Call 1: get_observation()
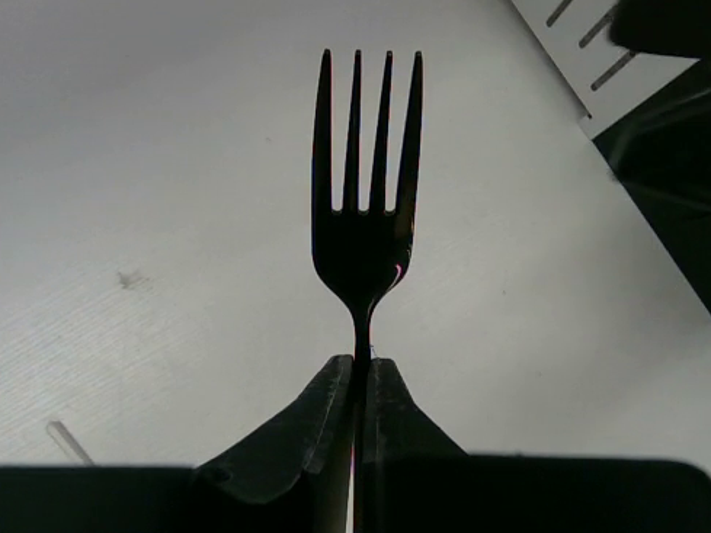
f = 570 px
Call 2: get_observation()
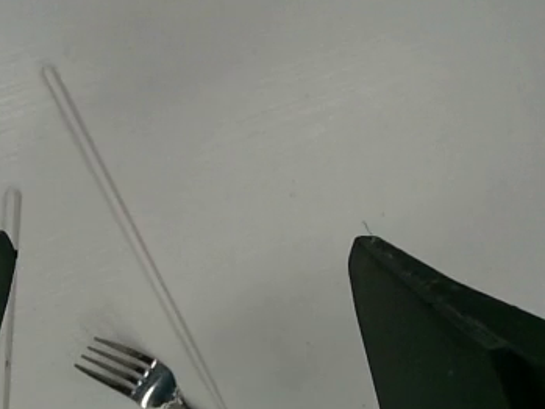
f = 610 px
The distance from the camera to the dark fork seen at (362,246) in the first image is 137 mm.
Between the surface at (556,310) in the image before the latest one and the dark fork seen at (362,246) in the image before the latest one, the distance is 347 mm.
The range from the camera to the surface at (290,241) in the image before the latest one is 418 mm.
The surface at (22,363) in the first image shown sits 369 mm from the camera.
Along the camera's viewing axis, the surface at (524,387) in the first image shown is 425 mm out.
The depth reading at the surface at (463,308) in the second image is 100 mm.
